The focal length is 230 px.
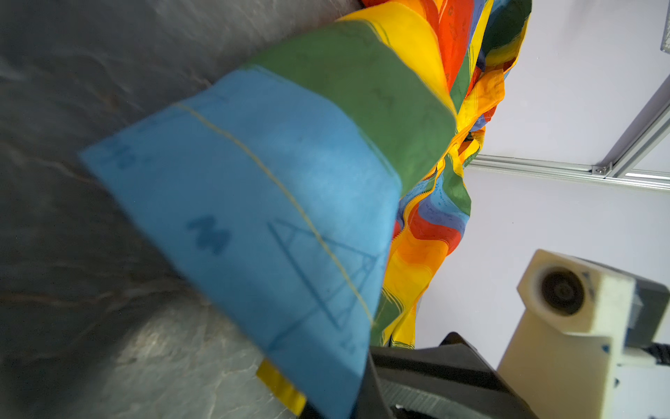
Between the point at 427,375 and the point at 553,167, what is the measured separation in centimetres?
90.1

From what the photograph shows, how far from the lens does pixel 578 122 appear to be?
59.8cm

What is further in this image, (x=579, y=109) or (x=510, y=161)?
(x=510, y=161)

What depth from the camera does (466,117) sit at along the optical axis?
0.354m

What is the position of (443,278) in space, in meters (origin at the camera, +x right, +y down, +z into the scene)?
(0.316, 0.202, 0.711)

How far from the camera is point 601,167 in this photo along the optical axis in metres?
0.669

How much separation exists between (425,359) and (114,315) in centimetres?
11.6

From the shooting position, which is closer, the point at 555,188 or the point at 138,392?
the point at 138,392

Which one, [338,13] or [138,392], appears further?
[338,13]

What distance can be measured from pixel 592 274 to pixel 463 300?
66.6cm

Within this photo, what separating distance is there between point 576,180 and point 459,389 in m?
0.907

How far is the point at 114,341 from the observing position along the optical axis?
0.069m

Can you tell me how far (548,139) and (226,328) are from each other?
0.892 m

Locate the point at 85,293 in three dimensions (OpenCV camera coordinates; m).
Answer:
(-0.066, 0.021, 0.061)

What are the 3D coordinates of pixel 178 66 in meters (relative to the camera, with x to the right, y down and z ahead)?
(-0.047, -0.038, 0.068)

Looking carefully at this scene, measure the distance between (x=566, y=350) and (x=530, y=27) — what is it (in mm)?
616

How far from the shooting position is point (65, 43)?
0.165ft

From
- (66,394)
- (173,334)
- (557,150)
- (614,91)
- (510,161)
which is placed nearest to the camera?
(66,394)

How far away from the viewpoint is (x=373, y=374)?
7.0cm

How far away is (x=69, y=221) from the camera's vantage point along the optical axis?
5.7 cm

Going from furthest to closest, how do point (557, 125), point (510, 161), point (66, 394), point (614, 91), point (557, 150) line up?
1. point (510, 161)
2. point (557, 150)
3. point (557, 125)
4. point (614, 91)
5. point (66, 394)

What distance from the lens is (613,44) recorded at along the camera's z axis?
0.453 meters

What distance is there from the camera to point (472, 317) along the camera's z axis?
658 millimetres
